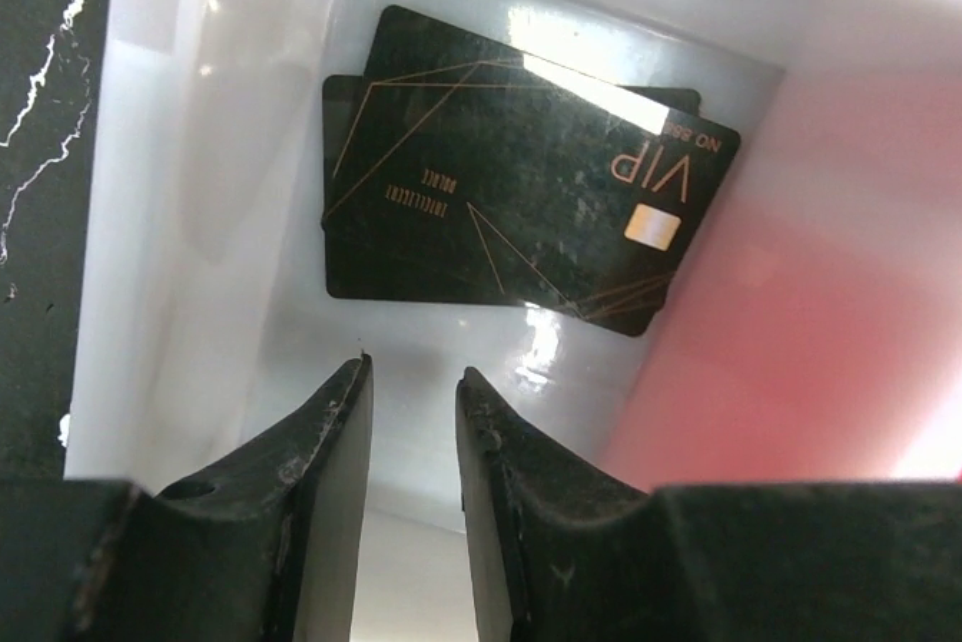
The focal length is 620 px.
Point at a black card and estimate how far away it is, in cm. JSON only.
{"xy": [526, 179], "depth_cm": 14.5}
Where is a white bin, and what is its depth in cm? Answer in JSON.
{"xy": [879, 36], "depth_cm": 13.1}
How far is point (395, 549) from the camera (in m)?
0.187
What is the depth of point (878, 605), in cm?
3.0
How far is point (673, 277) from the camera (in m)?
0.152
